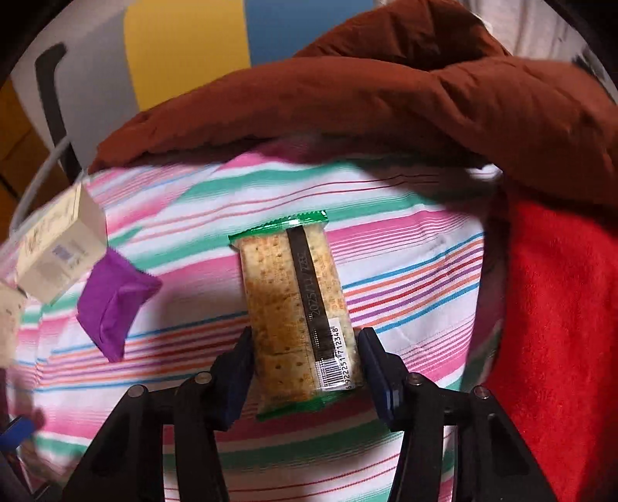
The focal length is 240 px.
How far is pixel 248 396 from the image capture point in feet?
0.354

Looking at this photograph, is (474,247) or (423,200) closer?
(474,247)

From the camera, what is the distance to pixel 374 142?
0.174 m

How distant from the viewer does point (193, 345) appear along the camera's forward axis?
0.387 feet

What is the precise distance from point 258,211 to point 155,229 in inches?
3.05

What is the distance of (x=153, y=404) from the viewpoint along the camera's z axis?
61 millimetres

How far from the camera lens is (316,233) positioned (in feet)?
0.433

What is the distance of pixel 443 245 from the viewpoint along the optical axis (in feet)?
0.469

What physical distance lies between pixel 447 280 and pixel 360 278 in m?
0.057

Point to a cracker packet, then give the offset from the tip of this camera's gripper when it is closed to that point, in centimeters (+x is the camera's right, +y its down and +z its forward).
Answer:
[297, 305], offset (-0.6, -2.0, -1.9)

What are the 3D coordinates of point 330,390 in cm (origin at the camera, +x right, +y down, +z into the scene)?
(1.0, 5.3, 9.5)

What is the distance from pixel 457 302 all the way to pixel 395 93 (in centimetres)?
12.9

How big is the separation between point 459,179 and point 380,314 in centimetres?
15.6

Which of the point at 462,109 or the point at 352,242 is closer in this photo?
the point at 462,109

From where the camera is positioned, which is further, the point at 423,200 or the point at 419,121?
the point at 423,200

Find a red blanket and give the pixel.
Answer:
[559, 328]

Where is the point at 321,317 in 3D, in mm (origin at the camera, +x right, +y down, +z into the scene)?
(6, 21, 108)

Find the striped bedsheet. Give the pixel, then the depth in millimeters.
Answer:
[404,247], 146 millimeters

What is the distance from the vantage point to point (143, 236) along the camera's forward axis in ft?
0.471

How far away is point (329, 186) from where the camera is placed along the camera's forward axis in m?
0.167
